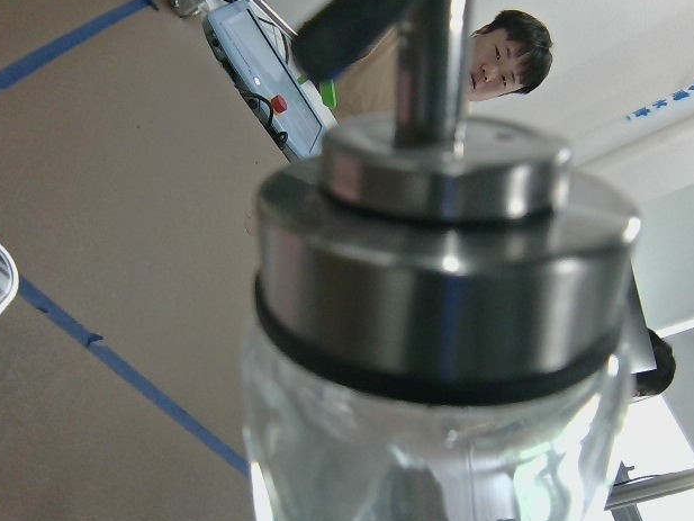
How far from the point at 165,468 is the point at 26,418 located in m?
0.087

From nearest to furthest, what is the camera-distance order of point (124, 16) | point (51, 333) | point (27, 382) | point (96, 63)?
point (27, 382) < point (51, 333) < point (96, 63) < point (124, 16)

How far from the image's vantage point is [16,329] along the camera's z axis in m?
0.258

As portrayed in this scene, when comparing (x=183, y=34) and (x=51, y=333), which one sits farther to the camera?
(x=183, y=34)

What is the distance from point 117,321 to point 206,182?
0.186 metres

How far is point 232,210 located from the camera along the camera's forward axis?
0.489 meters

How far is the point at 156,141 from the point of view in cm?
42.6

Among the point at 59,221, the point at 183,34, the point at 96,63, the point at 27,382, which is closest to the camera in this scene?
the point at 27,382

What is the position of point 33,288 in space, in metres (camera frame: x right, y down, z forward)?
(-0.165, 0.015, 0.275)

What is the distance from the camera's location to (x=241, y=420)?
0.380 m

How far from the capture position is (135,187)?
381 mm

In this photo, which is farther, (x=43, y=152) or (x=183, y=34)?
(x=183, y=34)

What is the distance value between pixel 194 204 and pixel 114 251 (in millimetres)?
111

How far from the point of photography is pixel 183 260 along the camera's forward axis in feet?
1.297

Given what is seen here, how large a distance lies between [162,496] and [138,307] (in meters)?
0.115

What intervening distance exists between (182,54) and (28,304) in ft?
1.115

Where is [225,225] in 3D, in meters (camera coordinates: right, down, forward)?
(-0.109, -0.031, 0.467)

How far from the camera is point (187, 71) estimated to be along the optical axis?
0.518 meters

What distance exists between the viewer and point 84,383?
0.279m

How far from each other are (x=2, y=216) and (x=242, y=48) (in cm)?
69.9

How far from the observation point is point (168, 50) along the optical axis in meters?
0.500

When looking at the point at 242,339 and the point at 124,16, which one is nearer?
the point at 242,339

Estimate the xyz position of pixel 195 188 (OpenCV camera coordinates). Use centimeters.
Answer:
(-13.0, -6.2, 44.8)
